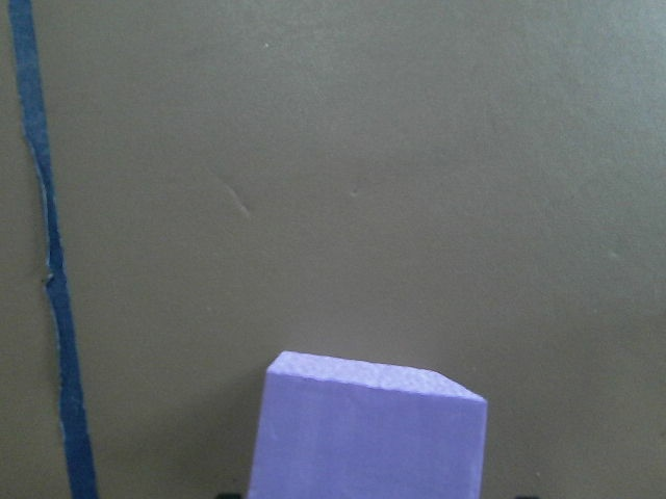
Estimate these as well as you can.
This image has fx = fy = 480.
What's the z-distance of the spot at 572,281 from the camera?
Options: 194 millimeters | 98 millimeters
194 millimeters
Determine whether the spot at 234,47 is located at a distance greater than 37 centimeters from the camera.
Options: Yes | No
No
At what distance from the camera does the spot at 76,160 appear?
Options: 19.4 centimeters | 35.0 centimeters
19.4 centimeters
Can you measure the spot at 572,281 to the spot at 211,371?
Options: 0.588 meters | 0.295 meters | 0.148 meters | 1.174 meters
0.148 meters
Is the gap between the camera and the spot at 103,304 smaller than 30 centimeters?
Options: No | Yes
Yes
